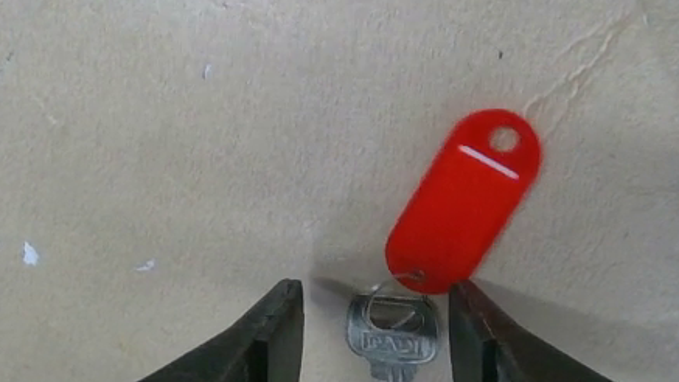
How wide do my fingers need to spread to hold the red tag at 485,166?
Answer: Around 21 mm
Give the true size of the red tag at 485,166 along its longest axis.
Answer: Around 50 mm
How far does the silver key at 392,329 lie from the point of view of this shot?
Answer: Around 160 mm
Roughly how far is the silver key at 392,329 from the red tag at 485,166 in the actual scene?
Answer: Around 51 mm
